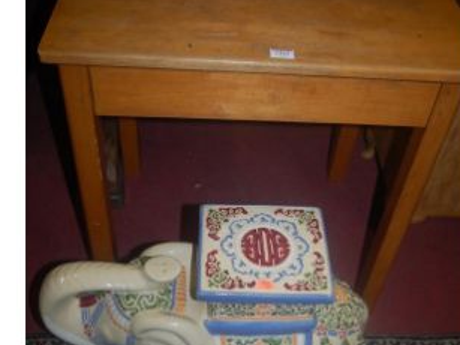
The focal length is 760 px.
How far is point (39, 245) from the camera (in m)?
1.707
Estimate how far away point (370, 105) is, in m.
1.204
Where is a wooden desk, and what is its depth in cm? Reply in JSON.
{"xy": [246, 38], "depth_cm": 114.5}
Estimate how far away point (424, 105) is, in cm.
121.2
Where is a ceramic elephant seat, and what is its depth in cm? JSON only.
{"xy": [224, 320], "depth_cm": 113.6}
